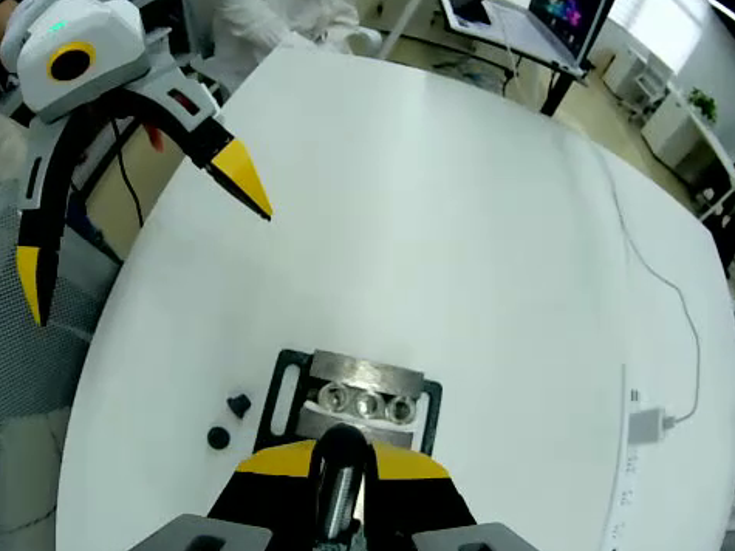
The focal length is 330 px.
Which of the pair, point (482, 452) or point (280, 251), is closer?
point (482, 452)

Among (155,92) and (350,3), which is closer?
(155,92)

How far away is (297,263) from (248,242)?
0.053 meters

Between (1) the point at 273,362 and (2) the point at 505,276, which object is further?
(2) the point at 505,276

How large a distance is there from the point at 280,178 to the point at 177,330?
0.189 meters

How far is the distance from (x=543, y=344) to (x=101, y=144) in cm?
179.6

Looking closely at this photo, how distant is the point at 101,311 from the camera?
258 millimetres

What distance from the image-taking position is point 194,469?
19.7cm

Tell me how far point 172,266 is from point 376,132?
290mm

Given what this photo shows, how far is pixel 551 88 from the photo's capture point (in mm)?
630

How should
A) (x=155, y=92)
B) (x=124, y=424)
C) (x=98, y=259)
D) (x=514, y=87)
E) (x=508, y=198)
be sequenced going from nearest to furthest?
(x=155, y=92) → (x=124, y=424) → (x=98, y=259) → (x=508, y=198) → (x=514, y=87)

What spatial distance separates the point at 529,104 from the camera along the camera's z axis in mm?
1936

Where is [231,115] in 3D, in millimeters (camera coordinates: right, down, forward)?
(-176, -217, 374)

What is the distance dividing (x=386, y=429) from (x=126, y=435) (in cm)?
21.4

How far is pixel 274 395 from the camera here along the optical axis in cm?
23.4

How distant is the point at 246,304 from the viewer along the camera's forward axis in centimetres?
26.7

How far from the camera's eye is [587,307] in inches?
13.01

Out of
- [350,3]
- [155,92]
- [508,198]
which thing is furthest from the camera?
[350,3]

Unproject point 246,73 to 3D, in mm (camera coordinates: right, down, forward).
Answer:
(-310, -553, 723)

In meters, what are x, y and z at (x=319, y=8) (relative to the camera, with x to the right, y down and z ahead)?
(-0.104, -0.714, 0.654)

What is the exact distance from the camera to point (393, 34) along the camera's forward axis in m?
1.610

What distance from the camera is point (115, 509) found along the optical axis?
0.160m

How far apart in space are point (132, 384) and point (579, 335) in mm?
451
